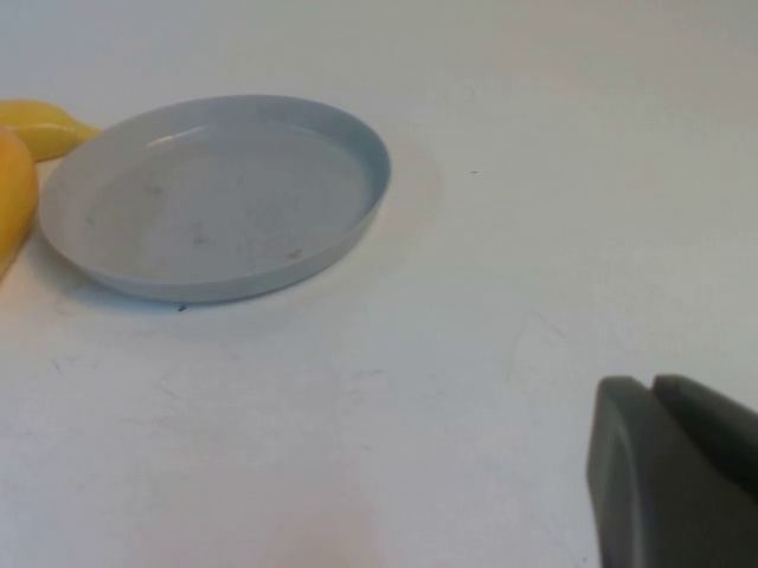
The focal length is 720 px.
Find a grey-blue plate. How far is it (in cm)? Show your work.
Position in the image: (214, 194)
Endpoints: (39, 223), (390, 177)
Apparent span = √((390 - 39)² + (223 - 177)²) = 354 px
Actual span ≈ 19.1 cm
Depth = focal length × actual span / apparent span = 720 × 19.1 / 354 = 38.8 cm
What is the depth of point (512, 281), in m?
0.363
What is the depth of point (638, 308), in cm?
34.6
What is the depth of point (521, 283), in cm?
36.1
